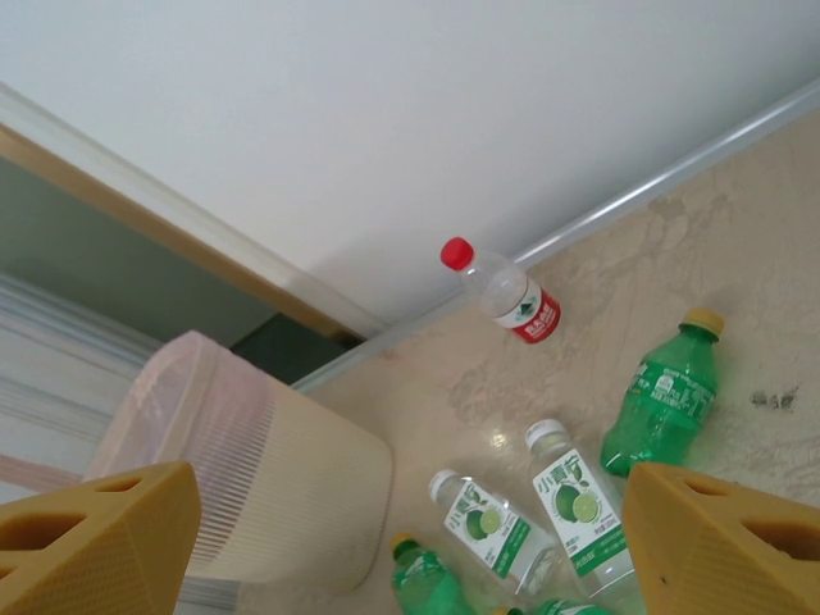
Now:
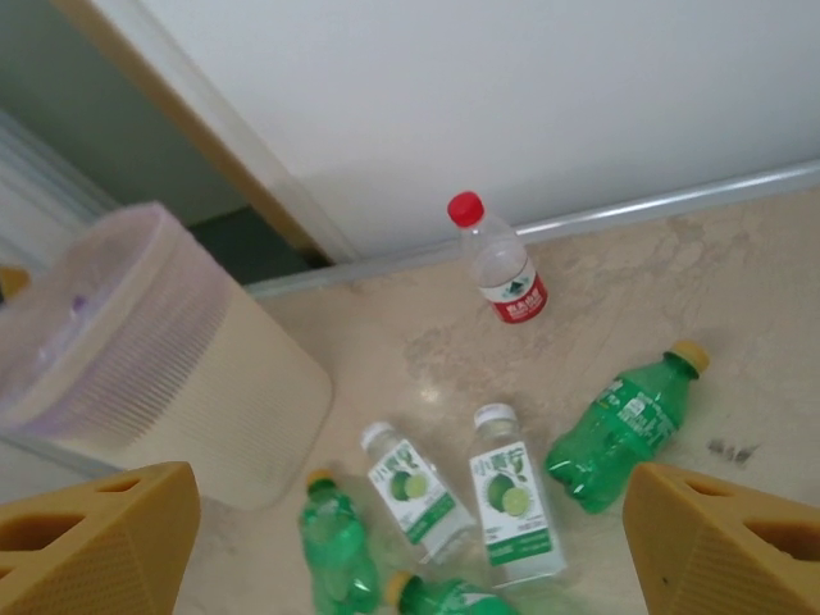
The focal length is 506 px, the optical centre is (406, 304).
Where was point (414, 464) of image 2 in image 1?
[483, 500]
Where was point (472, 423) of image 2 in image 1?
[525, 446]
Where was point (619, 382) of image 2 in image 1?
[644, 365]
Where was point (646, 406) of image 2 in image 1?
[675, 380]
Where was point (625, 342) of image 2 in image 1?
[645, 328]
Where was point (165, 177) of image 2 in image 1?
[199, 308]
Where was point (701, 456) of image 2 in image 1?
[748, 413]
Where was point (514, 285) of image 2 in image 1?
[523, 306]
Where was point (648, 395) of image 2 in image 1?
[675, 369]
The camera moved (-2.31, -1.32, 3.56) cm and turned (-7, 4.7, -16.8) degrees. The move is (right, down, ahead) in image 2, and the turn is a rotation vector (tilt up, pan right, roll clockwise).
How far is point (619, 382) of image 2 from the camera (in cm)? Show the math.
Same point in image 1: (644, 365)
Lens distortion: small
Corrected for the turn = (644, 365) rotated by (7, -4.7, 16.8) degrees = (575, 360)
Parallax in x = 575 − 619 = -44 px
Pixels from centre = 575 − 406 = 169 px
Depth = (focal length × move right − pixels from centre × move ahead) ÷ parallax = (506 × (-2.31) − 169 × 3.56) ÷ (-44) = (-1168.86 − 601.64) ÷ (-44) = -1770.5 ÷ (-44) = 40.2 cm
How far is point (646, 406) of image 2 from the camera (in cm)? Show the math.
Same point in image 1: (675, 380)
Lens distortion: small
Corrected for the turn = (675, 380) rotated by (7, -4.7, 16.8) degrees = (598, 381)
Parallax in x = 598 − 646 = -48 px
Pixels from centre = 598 − 406 = 192 px
Depth = (focal length × move right − pixels from centre × move ahead) ÷ parallax = (506 × (-2.31) − 192 × 3.56) ÷ (-48) = (-1168.86 − 683.52) ÷ (-48) = -1852.38 ÷ (-48) = 38.6 cm
